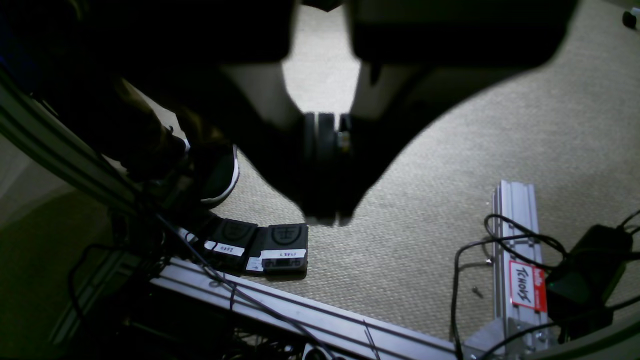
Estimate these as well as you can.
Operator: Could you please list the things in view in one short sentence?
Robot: In view are a dark gripper, metal frame rails, black cables, two black labelled devices, a red and white sticker, a person's shoe and a carpeted floor.
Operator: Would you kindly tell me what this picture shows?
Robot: A dark gripper is held over a light carpeted floor, with metal rails, cables and black labelled items below it and someone's foot at the left.
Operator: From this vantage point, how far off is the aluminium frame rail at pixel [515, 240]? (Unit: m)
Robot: 0.514m.
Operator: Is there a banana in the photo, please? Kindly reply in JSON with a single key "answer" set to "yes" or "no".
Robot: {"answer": "no"}
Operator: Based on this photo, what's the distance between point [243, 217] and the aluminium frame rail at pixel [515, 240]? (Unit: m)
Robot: 0.580m.
